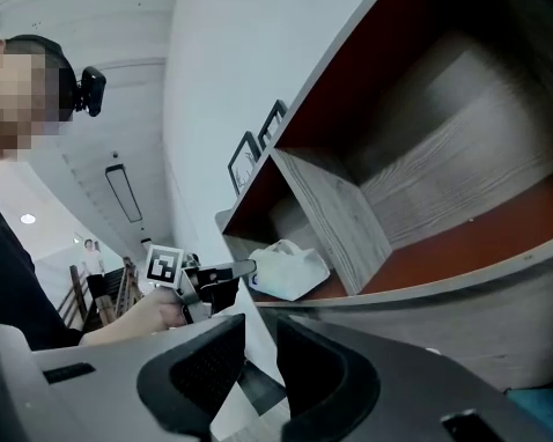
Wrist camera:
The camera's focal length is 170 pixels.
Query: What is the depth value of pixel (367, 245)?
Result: approx. 0.223 m
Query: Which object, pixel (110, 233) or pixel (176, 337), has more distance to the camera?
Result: pixel (110, 233)
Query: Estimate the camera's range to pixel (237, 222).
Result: approx. 0.436 m
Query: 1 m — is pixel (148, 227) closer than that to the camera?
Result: no
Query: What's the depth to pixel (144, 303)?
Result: approx. 0.241 m
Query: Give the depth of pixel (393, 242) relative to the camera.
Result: approx. 0.250 m
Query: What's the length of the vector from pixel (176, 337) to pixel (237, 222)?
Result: approx. 0.376 m
